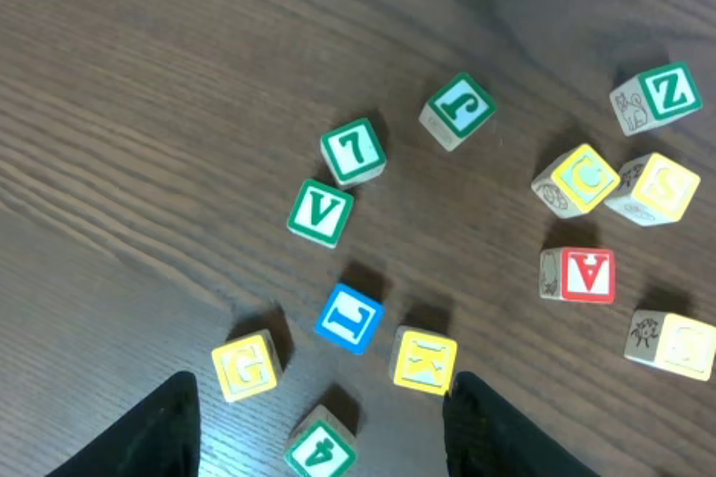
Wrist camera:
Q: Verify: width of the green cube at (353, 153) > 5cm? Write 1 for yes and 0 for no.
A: 0
